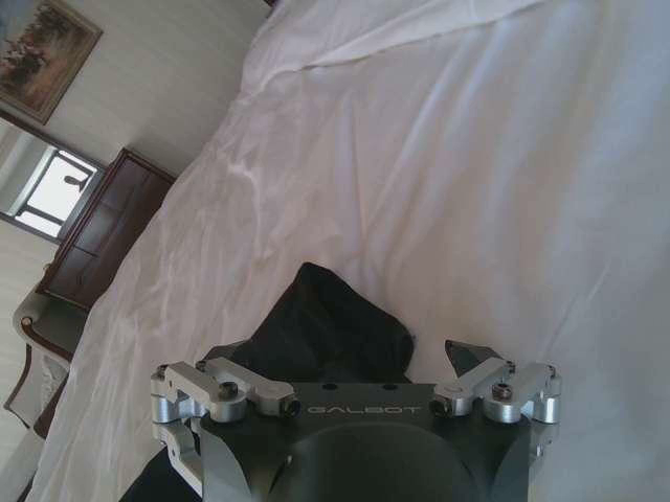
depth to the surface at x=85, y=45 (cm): 290.4
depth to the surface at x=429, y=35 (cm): 41.1
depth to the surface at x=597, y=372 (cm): 17.1
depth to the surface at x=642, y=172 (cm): 19.1
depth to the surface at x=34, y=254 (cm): 312.8
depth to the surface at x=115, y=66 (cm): 301.4
